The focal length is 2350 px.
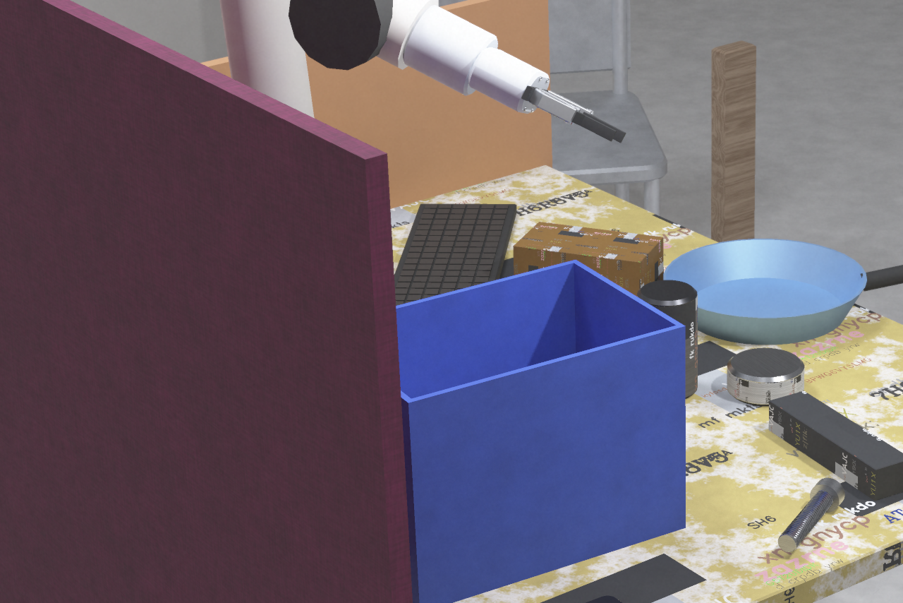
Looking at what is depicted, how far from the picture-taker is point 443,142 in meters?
3.190

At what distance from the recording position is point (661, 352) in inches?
88.56

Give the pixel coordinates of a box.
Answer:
(837, 444)

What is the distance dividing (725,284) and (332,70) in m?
0.589

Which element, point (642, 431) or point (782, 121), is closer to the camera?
point (642, 431)

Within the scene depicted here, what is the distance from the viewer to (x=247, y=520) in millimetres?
2135

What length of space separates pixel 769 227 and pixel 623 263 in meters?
2.175

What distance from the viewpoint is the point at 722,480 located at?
2.429 meters

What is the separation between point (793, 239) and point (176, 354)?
2.864 m

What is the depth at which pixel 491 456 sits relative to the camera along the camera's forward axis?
219.2 cm

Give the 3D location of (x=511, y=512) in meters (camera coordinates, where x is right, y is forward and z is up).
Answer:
(0.056, 2.225, -0.199)

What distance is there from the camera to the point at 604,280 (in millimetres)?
2362

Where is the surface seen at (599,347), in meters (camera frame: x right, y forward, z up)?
(0.139, 2.216, -0.043)

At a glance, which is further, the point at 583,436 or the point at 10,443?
the point at 10,443

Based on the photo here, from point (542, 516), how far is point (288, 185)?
1.667 ft

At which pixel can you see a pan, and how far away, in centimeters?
(774, 289), 286.3 centimeters

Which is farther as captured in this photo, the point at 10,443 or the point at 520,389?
the point at 10,443

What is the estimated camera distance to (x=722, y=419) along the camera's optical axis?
2557mm

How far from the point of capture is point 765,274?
2.897 metres
